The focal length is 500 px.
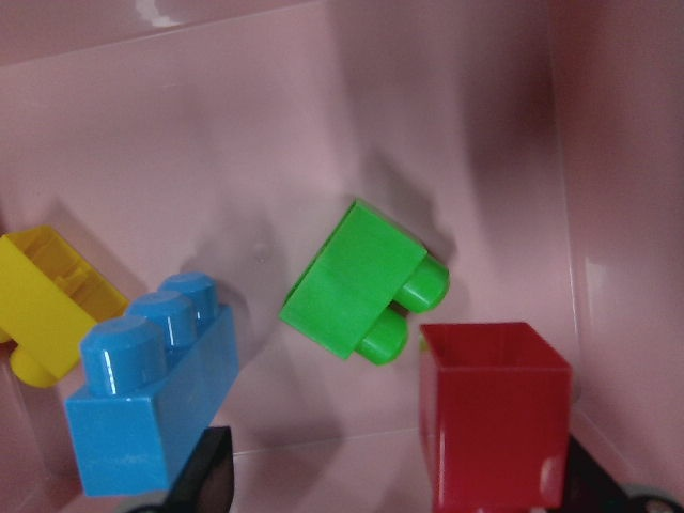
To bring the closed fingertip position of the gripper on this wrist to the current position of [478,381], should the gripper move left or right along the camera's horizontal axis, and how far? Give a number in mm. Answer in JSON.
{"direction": "right", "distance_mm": 21}

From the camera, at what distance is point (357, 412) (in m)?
0.27

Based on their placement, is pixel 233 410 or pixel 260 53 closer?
pixel 260 53

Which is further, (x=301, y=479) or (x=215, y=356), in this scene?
(x=301, y=479)

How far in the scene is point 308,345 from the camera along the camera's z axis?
0.26m

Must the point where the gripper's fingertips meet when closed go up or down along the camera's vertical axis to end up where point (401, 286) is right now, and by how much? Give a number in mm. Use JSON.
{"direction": "up", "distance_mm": 44}

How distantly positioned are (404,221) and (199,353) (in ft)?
0.37

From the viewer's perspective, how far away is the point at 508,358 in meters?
0.15

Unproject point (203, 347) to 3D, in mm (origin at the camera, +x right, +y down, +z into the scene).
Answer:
(-60, 39, 214)

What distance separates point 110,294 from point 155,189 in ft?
0.19

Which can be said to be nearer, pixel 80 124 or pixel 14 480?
pixel 80 124

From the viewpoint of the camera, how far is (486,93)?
233mm

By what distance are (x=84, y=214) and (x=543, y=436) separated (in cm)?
23.2

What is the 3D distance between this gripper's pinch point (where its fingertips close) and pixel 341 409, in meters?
0.11

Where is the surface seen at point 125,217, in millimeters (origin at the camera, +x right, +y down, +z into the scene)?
(-111, -20, 251)

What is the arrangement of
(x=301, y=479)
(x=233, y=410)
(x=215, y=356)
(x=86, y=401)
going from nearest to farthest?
1. (x=86, y=401)
2. (x=215, y=356)
3. (x=301, y=479)
4. (x=233, y=410)

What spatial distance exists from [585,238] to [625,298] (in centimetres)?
3.8

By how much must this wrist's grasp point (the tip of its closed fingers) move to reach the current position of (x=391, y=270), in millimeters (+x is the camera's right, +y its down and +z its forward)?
(9, -51, 57)

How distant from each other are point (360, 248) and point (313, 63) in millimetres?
91

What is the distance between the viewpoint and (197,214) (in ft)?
0.82

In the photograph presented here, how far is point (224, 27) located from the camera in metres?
0.23

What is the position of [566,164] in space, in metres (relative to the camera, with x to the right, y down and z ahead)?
(0.106, -0.044, 0.237)

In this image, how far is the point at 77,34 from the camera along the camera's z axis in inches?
8.69

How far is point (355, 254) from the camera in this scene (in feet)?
0.71

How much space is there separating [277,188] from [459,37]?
0.11 meters

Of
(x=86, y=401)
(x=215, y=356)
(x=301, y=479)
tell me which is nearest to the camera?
(x=86, y=401)

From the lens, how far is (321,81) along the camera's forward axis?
0.23 metres
